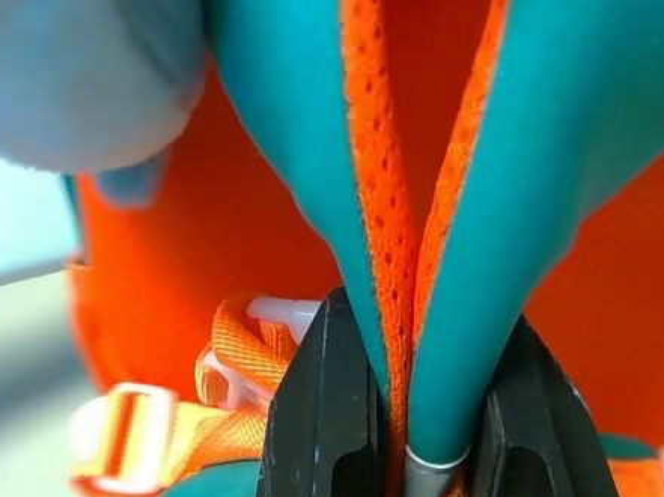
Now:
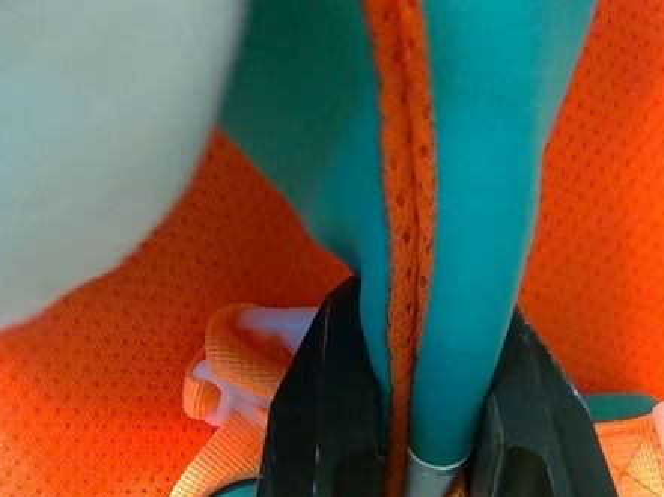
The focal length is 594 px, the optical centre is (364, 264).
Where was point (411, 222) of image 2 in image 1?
moved
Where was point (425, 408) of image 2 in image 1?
moved
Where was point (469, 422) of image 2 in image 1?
on the gripper
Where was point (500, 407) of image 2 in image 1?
on the gripper
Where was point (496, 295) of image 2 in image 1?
moved
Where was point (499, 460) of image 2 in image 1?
on the gripper
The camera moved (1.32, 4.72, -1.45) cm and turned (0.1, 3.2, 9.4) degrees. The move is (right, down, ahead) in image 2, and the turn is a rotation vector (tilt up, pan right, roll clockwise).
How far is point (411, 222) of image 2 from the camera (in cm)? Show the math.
In image 1: it moved, so can't triangulate
Depth by eye: about 7.6 cm
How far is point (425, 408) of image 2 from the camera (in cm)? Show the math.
In image 1: it moved, so can't triangulate
Depth by eye: about 8.8 cm
